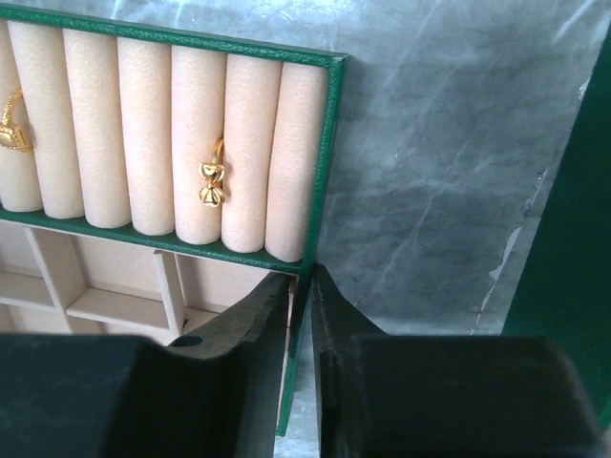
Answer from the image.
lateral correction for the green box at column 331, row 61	right
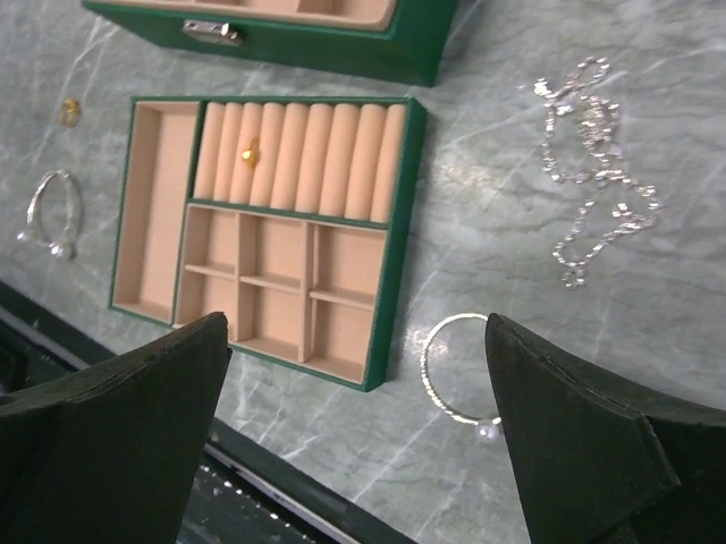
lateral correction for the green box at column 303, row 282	left
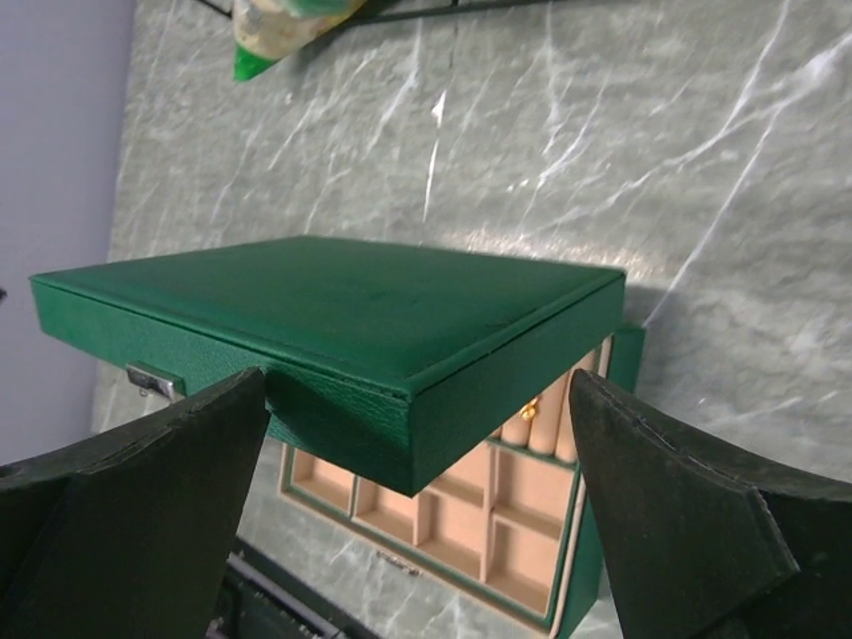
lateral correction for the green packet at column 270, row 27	left
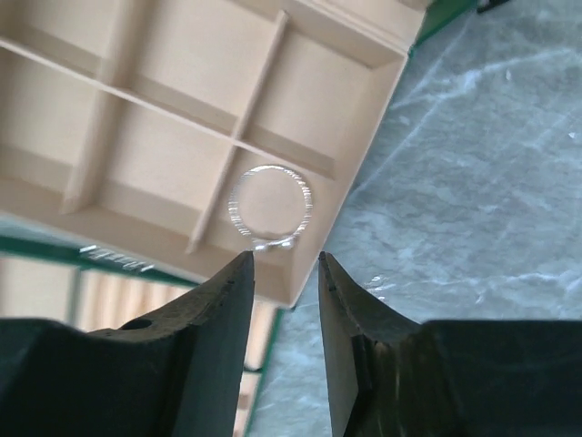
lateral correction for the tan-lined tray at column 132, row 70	left
